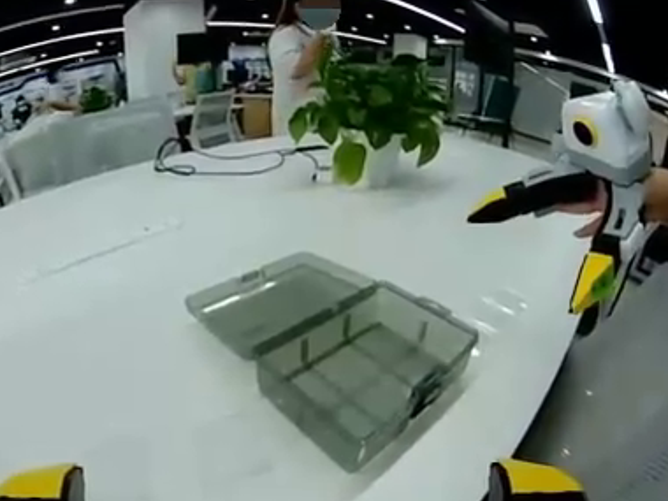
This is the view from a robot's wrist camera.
- The spot at (494,132) further away than the spot at (320,171)? True or false?
- True.
- Less than 200 cm from the camera: is that where the spot at (188,111) is? True or false?
- False.
- Now find how far the spot at (320,171) is from the spot at (517,225). Answer in centimetres. A rough figure will do.
- 48 cm.
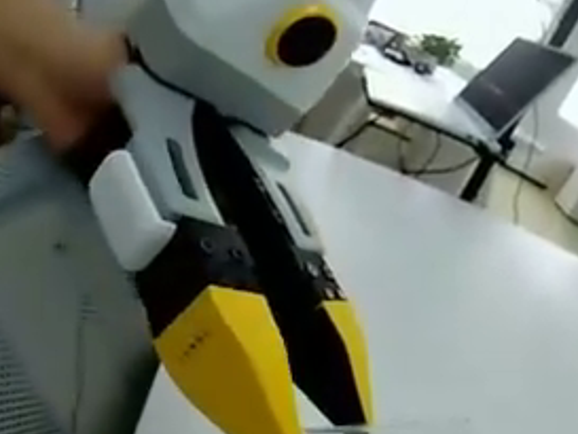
- The spot at (403,56) further away than the spot at (513,45)? True or false?
- True.
- Less than 300 cm from the camera: is that where the spot at (557,191) is? True or false?
- False.
- Now find how far the spot at (513,45) is from the spot at (462,11). Answer in centimetres. A rough figure will do.
- 377 cm.
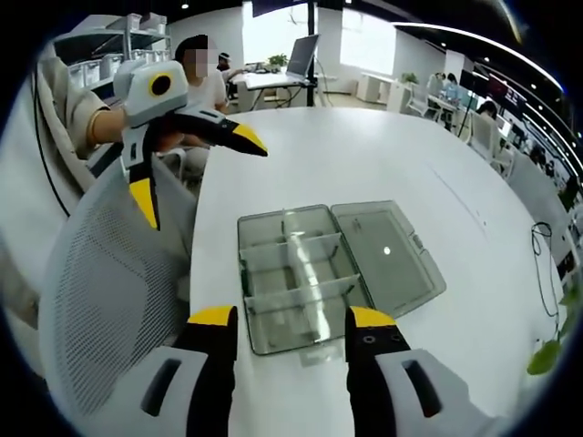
- The spot at (349,264) further away than the spot at (342,216)? True or false?
- False.
- Less than 200 cm from the camera: is that where the spot at (325,64) is? True or false?
- False.
- Now find how far the spot at (342,180) is from the spot at (367,68). Answer in centimetres. A rough figure will do.
- 516 cm.
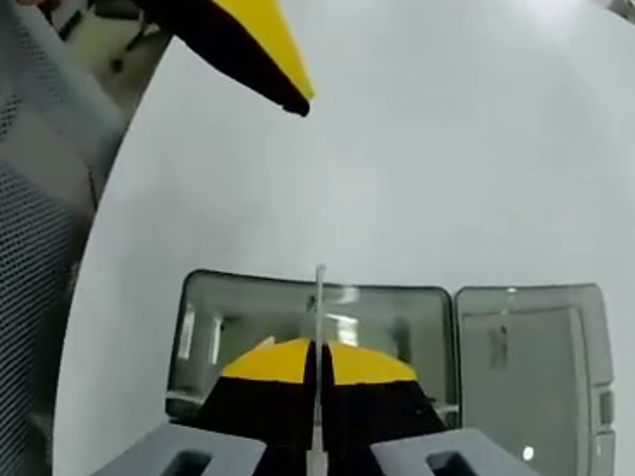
- The spot at (350,301) further away than the spot at (76,200)? True or false?
- False.
- Less than 8 cm from the camera: is that where the spot at (565,413) is? True or false?
- False.
- Now find how far the spot at (74,411) is from the spot at (76,200). Answer in centimetres. A rough figure will do.
- 13 cm.
